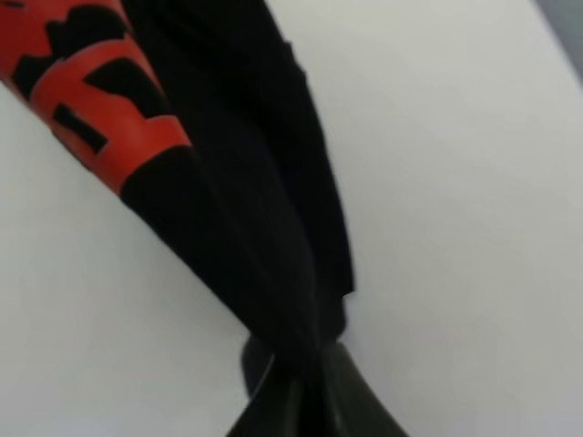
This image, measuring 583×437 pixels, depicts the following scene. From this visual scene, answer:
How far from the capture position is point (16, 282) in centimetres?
32.7

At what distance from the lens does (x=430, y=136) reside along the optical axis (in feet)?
1.317

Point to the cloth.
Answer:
(227, 218)

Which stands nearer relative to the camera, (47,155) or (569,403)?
(47,155)

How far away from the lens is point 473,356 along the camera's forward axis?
0.429 meters

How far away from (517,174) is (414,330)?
143 mm

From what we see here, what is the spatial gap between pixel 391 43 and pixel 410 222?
0.415 feet

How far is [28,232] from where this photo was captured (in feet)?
1.066

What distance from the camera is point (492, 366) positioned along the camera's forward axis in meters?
0.435

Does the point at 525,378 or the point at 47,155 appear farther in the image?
the point at 525,378

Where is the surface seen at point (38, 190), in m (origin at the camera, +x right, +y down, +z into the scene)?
(-0.147, -0.017, 0.325)

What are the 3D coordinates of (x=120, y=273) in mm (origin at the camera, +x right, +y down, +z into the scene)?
(-106, 33, 343)

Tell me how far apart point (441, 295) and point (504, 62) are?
0.577 ft

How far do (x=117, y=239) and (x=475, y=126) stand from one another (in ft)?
0.866

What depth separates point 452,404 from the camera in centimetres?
42.8

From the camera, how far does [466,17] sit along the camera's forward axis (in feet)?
1.301

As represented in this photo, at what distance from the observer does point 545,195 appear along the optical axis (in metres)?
0.435
